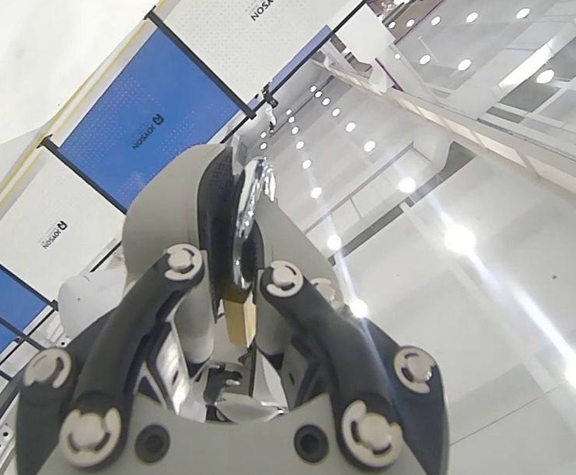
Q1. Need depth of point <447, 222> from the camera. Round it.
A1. 10.1 m

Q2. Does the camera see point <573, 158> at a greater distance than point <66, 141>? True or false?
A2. true

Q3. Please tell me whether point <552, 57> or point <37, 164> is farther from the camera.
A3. point <552, 57>

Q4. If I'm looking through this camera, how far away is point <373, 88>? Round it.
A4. 11.3 m

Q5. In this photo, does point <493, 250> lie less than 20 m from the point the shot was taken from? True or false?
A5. true

